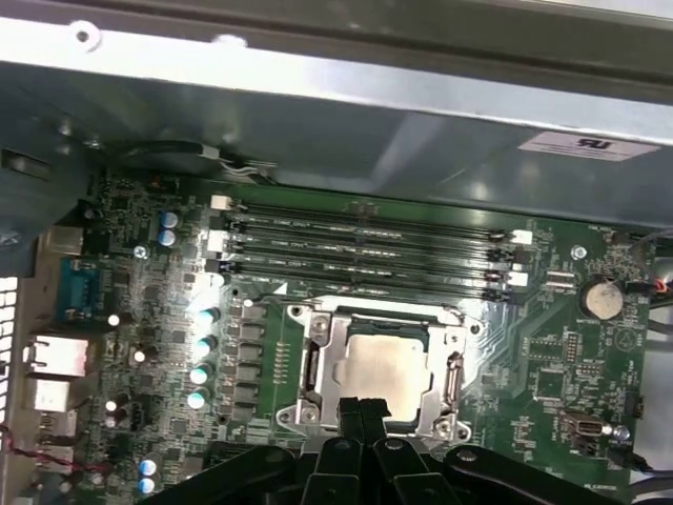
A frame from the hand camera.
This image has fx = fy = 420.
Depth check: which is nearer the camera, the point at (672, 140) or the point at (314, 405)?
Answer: point at (672, 140)
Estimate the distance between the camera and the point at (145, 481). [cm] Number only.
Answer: 20.6
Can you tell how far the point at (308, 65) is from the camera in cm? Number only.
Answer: 6.7
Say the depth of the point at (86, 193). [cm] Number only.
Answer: 17.0
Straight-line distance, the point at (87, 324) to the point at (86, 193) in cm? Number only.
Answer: 7.0
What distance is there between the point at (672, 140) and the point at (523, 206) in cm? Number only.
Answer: 13.3
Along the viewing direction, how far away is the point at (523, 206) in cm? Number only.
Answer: 19.9
